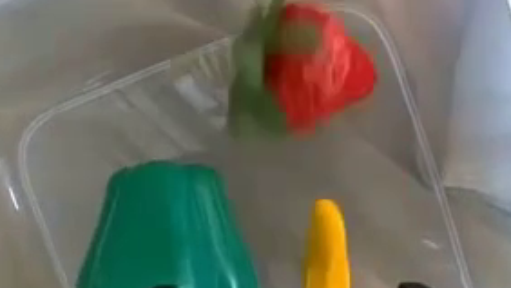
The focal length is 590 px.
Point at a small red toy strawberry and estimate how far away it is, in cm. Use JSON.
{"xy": [307, 71], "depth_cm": 15.6}
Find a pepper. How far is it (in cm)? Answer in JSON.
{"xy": [165, 241], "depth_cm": 13.6}
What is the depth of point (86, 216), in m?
0.19
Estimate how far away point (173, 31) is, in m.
0.18
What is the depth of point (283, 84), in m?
0.16
